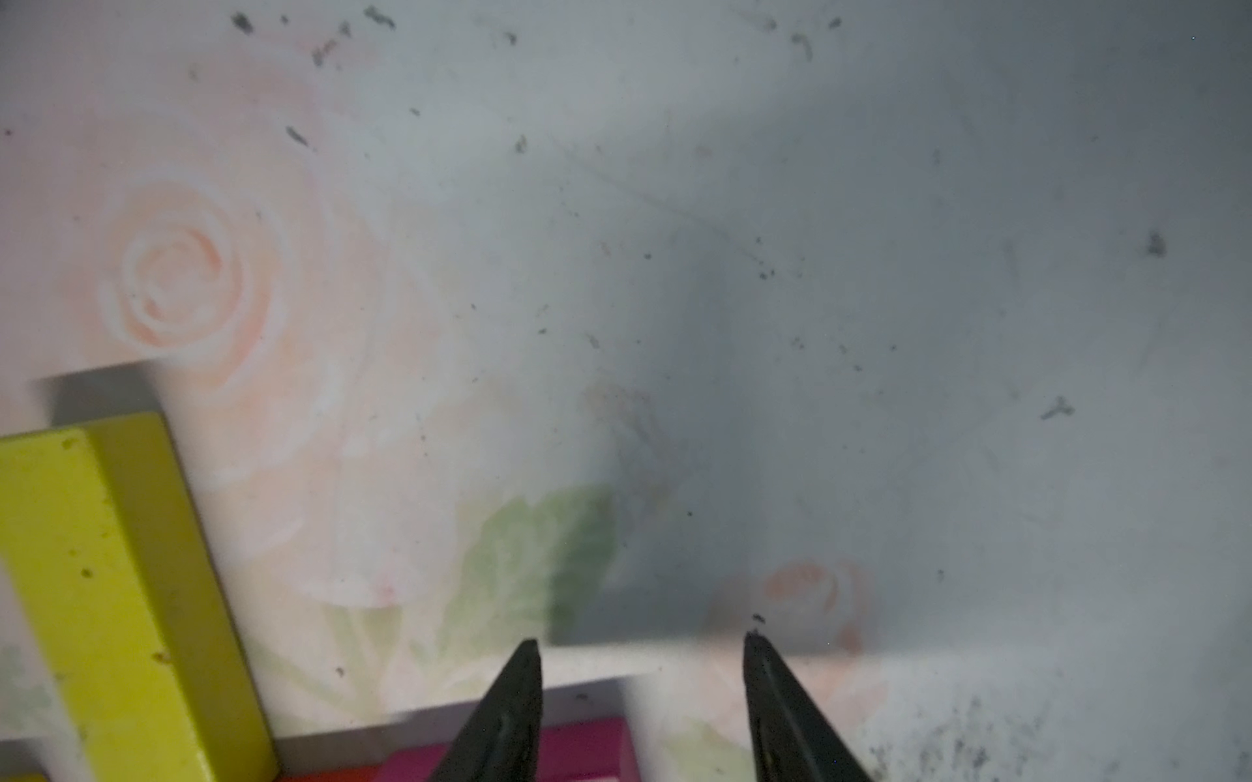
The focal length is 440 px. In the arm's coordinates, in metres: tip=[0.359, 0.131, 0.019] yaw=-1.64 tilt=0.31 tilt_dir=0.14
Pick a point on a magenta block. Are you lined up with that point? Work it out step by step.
Magenta block: at (590, 751)
Where the gripper would land: (631, 630)
Offset right in the image ≈ -0.009 m
Offset up in the image ≈ -0.023 m
Image right, in the arm's axes = (cos(yaw), sin(yaw)) = (cos(-1.64), sin(-1.64)) = (-0.069, -0.998)
Image up, in the arm's axes = (-sin(yaw), cos(yaw)) = (0.998, -0.069)
Move = offset right × image right + offset up × image up = -0.009 × (-0.069, -0.998) + (-0.023) × (0.998, -0.069) = (-0.022, 0.011) m
Goal = tip + move = (0.359, 0.131) + (-0.022, 0.011) = (0.337, 0.142) m
Length of the move = √((-0.022)² + 0.011²) = 0.025 m
Lined up (within 0.02 m)? 0.025 ≥ 0.02, so no
